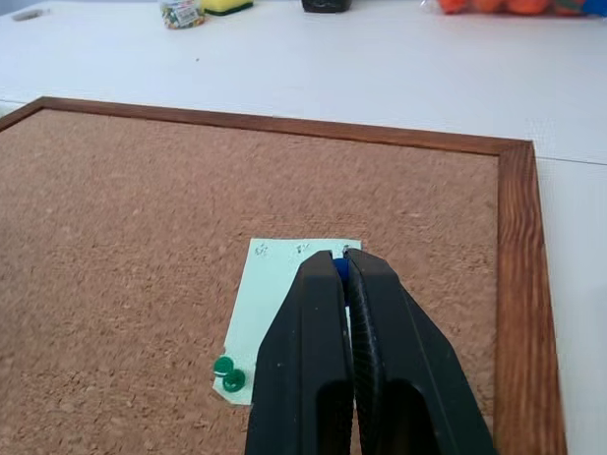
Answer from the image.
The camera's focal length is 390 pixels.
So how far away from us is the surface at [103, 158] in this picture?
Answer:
About 24.8 cm.
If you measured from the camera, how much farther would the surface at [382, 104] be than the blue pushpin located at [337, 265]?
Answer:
About 21.1 cm.
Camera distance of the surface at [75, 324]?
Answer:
About 15.0 cm.
